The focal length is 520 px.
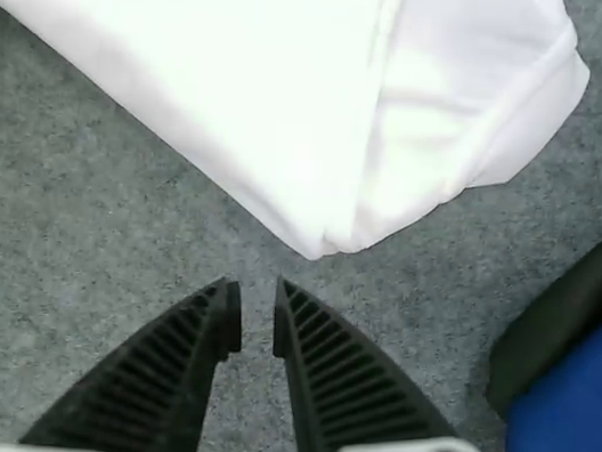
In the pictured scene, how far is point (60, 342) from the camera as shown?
0.207 meters

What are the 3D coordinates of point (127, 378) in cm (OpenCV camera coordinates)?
(-3.2, 2.8, 9.3)

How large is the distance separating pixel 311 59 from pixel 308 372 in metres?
0.112

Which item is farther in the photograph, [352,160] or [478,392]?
[478,392]

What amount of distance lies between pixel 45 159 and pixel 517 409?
0.646 feet

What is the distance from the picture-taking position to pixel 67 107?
180 mm

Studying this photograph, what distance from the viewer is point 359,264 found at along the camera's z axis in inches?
8.31

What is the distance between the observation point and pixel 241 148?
171mm

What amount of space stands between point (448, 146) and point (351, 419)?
0.413 feet

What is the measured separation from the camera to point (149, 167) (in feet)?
0.621

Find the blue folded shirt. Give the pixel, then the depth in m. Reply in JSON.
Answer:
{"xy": [584, 417], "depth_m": 0.187}

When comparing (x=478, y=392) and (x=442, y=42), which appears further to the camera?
(x=478, y=392)

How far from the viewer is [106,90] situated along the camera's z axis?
17.2cm

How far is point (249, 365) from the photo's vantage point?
22.2cm

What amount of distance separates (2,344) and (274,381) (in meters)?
0.113

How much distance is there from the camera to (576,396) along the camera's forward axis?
0.621 feet

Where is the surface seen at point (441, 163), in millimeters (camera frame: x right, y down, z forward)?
(50, -22, 188)
